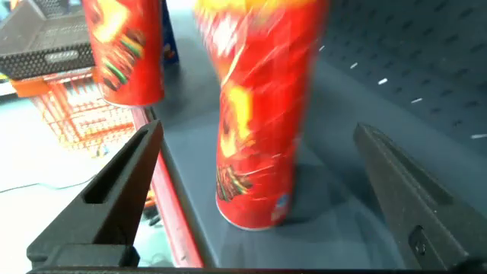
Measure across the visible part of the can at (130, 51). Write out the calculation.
Physical size ≈ 6.3 cm
Opposite edges: (93, 53), (159, 51)
Size in pixels = √((159 − 93)² + (53 − 51)²) = 66 px
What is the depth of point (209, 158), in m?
0.270
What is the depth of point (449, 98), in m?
0.268
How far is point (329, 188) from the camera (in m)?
0.245
